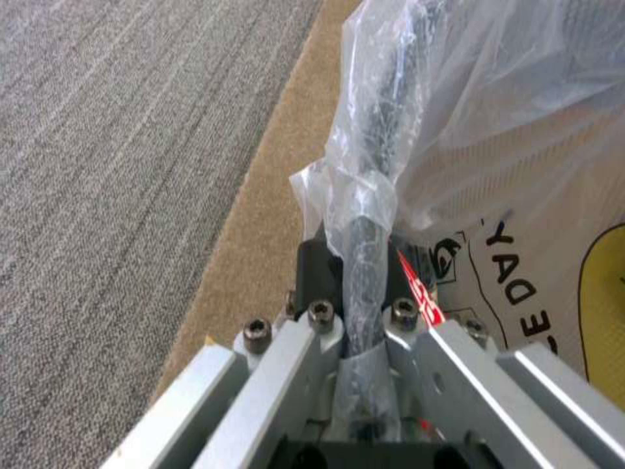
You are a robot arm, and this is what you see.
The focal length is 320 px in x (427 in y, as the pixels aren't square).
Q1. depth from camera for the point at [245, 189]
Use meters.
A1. Roughly 0.450 meters

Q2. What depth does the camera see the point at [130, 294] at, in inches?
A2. Roughly 14.8 inches

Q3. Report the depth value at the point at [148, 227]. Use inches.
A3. Roughly 16.1 inches

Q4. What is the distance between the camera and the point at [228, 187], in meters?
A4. Roughly 0.450 meters

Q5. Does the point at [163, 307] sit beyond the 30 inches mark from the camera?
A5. No

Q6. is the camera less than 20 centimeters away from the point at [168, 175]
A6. No

